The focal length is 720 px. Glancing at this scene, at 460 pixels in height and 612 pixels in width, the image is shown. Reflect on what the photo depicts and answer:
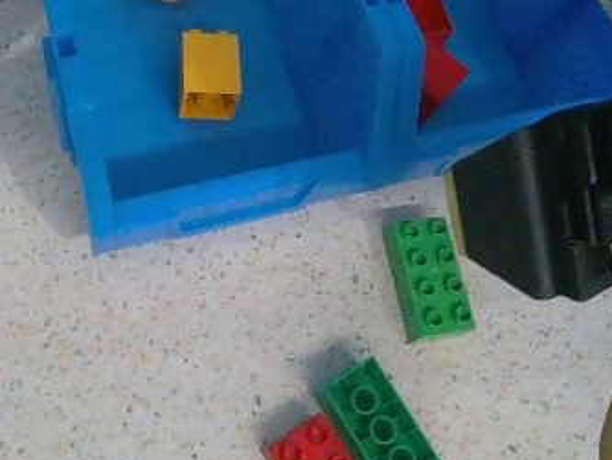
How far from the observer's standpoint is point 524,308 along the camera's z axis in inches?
16.70

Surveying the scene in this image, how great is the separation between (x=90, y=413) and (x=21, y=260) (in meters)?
0.086

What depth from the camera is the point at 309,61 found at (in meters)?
0.398

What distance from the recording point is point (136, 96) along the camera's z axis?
0.406 meters

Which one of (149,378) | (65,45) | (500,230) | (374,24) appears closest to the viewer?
(500,230)

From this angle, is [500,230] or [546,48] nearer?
[500,230]

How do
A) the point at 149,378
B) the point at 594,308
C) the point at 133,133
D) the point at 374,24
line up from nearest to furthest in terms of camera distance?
1. the point at 374,24
2. the point at 149,378
3. the point at 133,133
4. the point at 594,308

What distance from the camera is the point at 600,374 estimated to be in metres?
0.422

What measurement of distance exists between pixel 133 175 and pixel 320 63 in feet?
0.394

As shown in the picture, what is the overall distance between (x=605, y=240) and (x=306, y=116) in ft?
0.711

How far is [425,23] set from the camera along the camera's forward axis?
1.460ft

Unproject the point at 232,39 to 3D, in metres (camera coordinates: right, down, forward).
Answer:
(-0.041, -0.107, 0.394)

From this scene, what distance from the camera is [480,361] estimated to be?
40.8cm

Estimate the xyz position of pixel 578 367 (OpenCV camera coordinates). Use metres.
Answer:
(0.150, 0.075, 0.421)

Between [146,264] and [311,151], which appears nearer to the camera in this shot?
[146,264]

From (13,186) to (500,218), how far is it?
254mm

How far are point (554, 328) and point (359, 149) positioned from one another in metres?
0.159

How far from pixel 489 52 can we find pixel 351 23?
0.166 m

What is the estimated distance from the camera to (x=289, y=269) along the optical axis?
39.7 centimetres

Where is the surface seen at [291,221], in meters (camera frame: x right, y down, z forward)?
(-0.009, -0.005, 0.407)

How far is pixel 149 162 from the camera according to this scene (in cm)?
39.5

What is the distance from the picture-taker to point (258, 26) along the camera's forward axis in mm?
439

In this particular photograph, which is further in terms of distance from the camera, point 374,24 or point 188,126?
point 188,126
